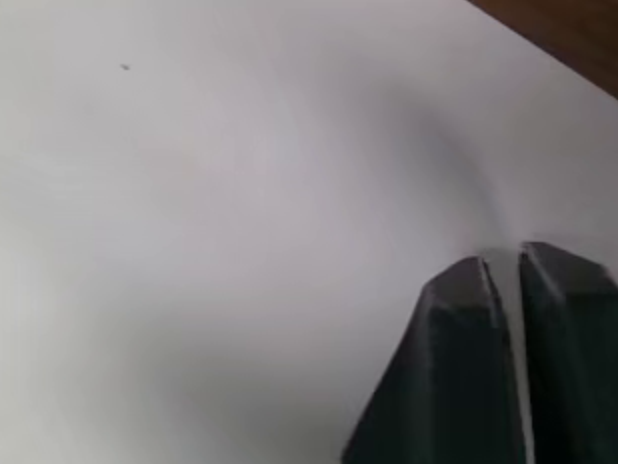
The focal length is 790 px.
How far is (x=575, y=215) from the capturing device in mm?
101

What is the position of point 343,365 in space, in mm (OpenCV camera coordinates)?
(4, 17, 100)

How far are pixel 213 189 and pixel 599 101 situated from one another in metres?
0.05

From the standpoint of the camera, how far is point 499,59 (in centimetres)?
11.0

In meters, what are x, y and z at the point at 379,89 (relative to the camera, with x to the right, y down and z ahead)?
(0.010, -0.020, 0.109)

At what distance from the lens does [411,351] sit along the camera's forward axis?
0.241 feet

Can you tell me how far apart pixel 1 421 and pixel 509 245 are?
66mm

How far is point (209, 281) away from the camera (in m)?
0.10

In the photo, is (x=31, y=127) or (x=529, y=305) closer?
(x=529, y=305)

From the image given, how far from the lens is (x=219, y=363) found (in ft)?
0.33

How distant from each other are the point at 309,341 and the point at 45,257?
0.117ft

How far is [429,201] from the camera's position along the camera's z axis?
4.10 inches

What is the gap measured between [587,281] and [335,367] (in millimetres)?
35

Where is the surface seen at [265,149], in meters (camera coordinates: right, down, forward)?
(-0.006, -0.011, 0.109)

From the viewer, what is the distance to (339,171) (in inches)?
4.21

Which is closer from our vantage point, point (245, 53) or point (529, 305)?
point (529, 305)

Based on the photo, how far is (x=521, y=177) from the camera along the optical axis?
0.10 m

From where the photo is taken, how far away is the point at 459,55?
0.361 feet

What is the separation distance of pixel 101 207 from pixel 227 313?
22 millimetres
